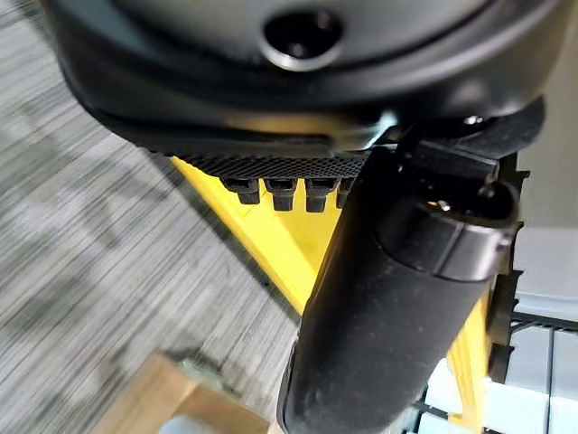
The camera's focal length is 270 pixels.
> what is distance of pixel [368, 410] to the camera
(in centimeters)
around 8.0 centimeters
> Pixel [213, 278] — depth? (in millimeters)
around 753 millimeters
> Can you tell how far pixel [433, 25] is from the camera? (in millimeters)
around 38 millimeters
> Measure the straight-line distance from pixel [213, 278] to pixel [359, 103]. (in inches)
around 30.1 inches
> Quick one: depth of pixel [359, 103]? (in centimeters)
around 4.8 centimeters
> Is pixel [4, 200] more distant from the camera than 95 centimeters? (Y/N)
N
